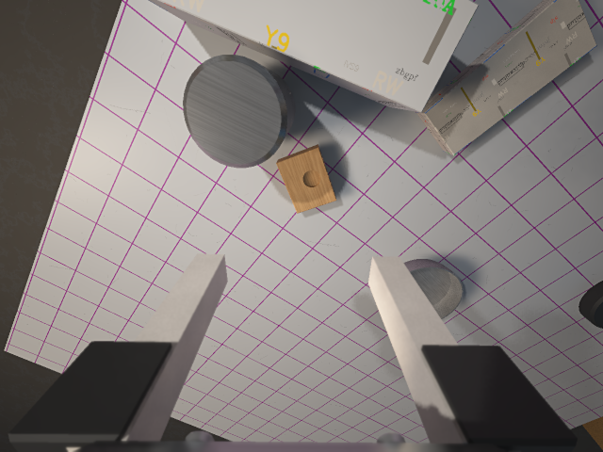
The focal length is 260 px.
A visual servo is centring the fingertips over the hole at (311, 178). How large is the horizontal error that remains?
approximately 0.4 inches
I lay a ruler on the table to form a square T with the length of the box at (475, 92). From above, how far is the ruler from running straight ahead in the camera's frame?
approximately 44°
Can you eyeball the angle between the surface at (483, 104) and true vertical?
approximately 90°
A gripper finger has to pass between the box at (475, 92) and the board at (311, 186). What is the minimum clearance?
approximately 4.2 inches
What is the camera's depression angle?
approximately 63°
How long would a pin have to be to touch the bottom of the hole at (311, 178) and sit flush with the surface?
approximately 0.2 inches
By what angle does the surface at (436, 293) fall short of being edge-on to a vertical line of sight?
approximately 90°
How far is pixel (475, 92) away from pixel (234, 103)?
approximately 8.8 inches
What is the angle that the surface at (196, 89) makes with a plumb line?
approximately 90°
